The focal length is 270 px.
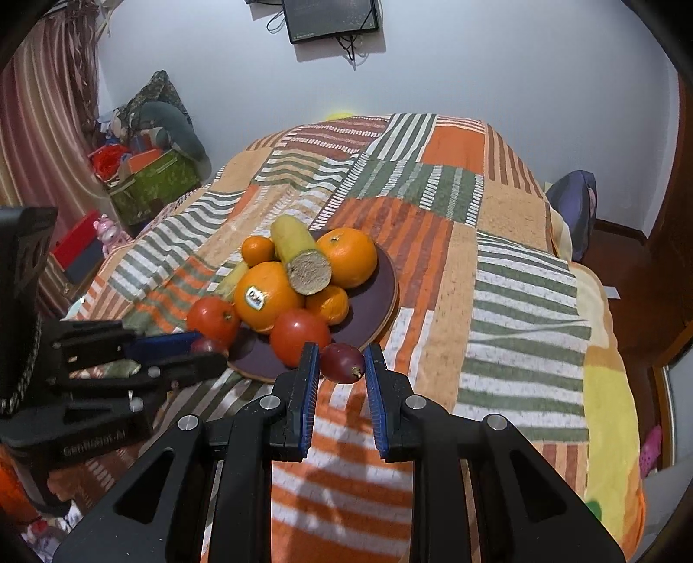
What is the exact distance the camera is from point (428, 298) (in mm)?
237

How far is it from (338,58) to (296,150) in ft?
2.869

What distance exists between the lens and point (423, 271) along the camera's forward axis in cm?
26.4

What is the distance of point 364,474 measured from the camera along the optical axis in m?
0.140

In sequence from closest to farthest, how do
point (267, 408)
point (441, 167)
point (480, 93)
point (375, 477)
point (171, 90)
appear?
point (267, 408) → point (375, 477) → point (441, 167) → point (480, 93) → point (171, 90)

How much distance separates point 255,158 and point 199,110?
1.191 meters

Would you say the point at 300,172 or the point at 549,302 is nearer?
the point at 549,302

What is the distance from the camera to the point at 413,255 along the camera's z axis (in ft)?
0.936

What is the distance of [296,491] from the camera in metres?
0.136

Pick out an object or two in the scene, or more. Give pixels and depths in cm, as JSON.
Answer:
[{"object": "dark purple plate", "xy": [377, 298], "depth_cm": 24.1}, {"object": "wall", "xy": [328, 83], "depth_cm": 99.1}, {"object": "green box", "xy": [147, 186], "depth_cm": 110.9}, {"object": "bedspread", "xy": [497, 259], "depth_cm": 25.0}]

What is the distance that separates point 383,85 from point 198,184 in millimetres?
1272

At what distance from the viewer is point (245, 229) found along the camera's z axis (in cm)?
38.8

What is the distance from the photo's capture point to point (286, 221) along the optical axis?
10.11 inches

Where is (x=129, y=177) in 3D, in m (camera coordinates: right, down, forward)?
(-1.146, -0.599, 1.038)

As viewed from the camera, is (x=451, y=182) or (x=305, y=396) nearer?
(x=305, y=396)

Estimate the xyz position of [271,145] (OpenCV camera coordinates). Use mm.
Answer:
(-145, -304, 504)

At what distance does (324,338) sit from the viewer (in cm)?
19.6

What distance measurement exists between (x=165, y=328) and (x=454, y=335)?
322 millimetres
